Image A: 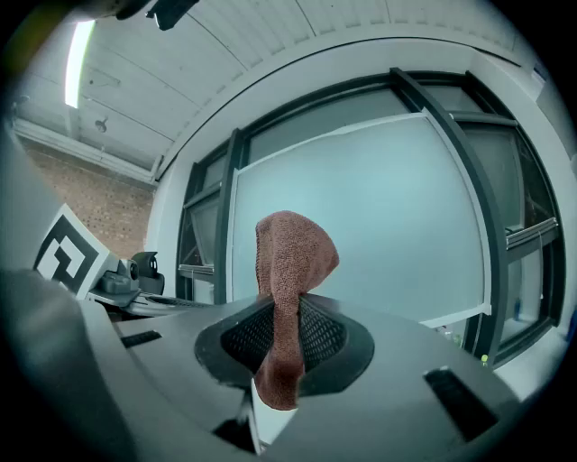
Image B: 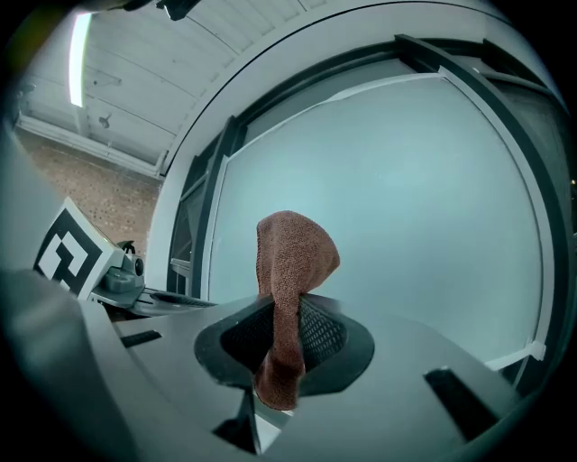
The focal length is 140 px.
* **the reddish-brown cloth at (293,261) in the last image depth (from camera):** 9.8 centimetres
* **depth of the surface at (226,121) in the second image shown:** 113.8 centimetres
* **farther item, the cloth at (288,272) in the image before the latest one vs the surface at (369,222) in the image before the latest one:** The surface at (369,222) in the image before the latest one
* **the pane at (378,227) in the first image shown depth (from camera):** 60.8 centimetres
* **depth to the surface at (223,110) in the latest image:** 102.6 centimetres
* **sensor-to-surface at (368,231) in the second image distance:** 37.5 centimetres
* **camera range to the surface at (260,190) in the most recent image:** 68.9 centimetres
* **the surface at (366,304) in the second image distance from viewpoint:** 33.1 centimetres
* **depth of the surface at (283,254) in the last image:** 10.1 centimetres
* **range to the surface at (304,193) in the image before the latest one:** 83.1 centimetres
